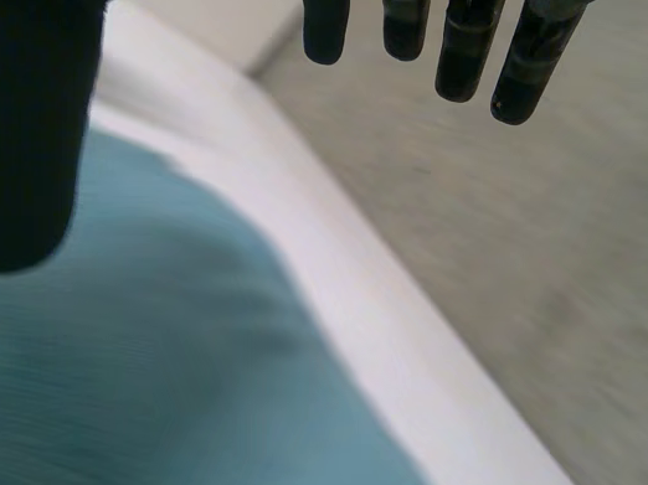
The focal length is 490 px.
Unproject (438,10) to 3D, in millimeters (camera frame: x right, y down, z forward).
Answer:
(158, -321, 671)

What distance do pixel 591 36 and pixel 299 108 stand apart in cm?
40.8

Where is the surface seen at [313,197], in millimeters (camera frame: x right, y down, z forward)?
(-13, -54, 586)

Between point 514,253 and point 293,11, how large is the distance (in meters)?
0.52

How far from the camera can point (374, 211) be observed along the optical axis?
2.216 ft

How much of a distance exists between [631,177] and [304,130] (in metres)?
0.44

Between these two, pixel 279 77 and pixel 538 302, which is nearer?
pixel 538 302

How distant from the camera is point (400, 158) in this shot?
668mm

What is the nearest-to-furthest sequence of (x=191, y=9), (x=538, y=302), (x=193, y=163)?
(x=193, y=163)
(x=538, y=302)
(x=191, y=9)

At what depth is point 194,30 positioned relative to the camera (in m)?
0.71

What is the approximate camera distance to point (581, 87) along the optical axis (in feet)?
1.84

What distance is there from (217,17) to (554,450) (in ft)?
2.33

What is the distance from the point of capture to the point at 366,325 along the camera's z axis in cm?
45.6

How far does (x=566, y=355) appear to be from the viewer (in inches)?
20.80

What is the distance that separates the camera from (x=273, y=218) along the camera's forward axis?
48.2 cm

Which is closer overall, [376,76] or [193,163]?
[193,163]

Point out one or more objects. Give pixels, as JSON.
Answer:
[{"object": "towel", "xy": [102, 409]}]

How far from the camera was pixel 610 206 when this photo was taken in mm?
528
